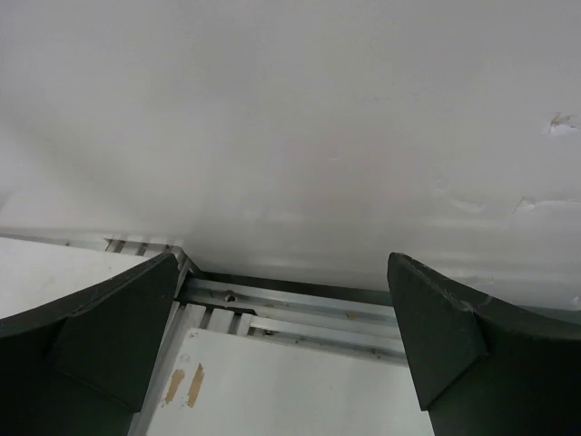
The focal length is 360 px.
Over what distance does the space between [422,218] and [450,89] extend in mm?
104

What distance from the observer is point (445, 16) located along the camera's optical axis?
0.444ft

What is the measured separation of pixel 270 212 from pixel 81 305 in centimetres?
19.2

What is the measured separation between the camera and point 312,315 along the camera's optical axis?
0.336m

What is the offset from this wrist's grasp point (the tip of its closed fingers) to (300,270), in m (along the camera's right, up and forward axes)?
(0.014, -0.031, 0.207)

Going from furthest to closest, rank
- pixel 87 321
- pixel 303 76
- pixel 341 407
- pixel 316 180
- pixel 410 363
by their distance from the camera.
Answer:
pixel 341 407, pixel 316 180, pixel 303 76, pixel 410 363, pixel 87 321

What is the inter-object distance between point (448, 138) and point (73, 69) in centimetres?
20.7

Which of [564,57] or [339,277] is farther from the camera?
[339,277]

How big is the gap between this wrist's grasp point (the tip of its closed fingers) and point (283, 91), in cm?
8.8

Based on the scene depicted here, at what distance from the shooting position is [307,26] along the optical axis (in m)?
0.150

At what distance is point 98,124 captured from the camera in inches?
9.07

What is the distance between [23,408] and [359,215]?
0.716ft

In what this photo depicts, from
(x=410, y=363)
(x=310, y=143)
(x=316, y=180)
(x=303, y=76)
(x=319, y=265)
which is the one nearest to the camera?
(x=410, y=363)

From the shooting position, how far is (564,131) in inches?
6.53

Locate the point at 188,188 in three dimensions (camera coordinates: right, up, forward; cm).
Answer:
(-8.0, 2.7, 27.2)

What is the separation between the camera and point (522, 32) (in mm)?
135

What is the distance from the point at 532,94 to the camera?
15.4 cm

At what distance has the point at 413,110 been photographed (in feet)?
0.568

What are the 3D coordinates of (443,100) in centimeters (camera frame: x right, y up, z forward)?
(7.1, 5.8, 16.6)

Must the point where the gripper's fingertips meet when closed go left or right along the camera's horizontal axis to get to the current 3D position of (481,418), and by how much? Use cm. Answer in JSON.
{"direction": "right", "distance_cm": 4.8}

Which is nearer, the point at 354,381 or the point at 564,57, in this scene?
the point at 564,57

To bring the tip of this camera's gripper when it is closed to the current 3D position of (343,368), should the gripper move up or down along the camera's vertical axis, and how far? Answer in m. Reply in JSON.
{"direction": "down", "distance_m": 0.095}

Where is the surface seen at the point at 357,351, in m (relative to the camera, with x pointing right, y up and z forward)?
(0.052, -0.104, 0.289)

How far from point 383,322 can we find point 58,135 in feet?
0.990

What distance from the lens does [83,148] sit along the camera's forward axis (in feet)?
0.838

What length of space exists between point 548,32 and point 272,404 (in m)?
0.271

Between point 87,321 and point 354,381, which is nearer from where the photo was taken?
point 87,321
